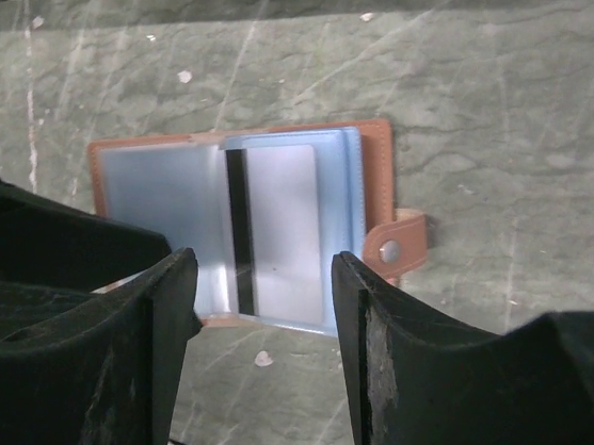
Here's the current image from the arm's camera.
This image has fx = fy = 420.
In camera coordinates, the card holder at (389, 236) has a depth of 15.9 cm.
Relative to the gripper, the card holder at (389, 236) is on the right.
